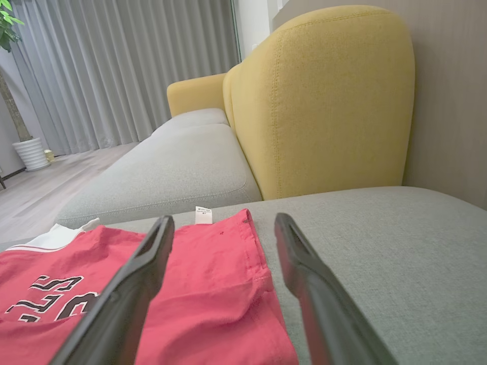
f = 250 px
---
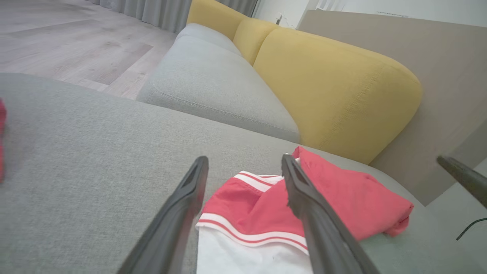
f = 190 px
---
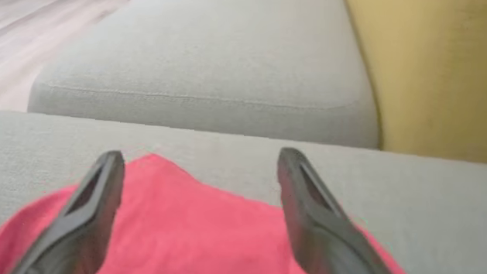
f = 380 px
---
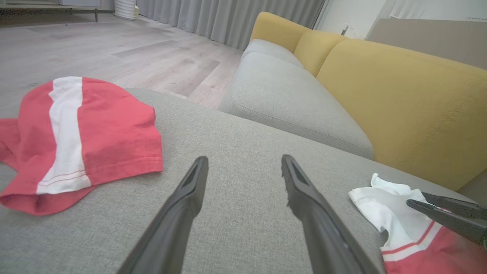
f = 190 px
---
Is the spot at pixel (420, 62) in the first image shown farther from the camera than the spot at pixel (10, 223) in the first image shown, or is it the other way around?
spot at pixel (10, 223) in the first image shown
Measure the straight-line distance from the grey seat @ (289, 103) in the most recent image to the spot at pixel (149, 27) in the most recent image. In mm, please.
2909
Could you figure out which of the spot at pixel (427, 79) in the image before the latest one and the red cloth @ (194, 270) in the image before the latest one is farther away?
spot at pixel (427, 79) in the image before the latest one
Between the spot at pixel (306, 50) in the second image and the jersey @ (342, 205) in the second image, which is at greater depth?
spot at pixel (306, 50) in the second image
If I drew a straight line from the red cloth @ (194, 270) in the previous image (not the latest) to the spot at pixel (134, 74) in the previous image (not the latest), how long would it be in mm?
432
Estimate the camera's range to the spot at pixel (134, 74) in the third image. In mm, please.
575
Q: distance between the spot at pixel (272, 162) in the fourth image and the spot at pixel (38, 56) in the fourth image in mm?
1633
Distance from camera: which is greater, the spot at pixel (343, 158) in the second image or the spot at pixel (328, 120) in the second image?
spot at pixel (328, 120) in the second image
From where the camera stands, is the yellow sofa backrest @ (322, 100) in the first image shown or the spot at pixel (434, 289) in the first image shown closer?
spot at pixel (434, 289) in the first image shown
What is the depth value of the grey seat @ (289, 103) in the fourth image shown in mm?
643
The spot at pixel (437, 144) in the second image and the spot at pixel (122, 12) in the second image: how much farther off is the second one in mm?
2193
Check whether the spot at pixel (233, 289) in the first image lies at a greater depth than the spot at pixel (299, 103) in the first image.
Nope
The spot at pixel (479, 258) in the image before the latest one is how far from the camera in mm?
276
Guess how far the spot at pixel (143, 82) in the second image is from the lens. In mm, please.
1241
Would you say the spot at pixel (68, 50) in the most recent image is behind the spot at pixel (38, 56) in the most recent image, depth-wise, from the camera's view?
Yep
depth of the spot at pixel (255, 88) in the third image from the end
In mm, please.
802
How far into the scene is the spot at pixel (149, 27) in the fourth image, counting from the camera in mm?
2599
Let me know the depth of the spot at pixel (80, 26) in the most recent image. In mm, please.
1752
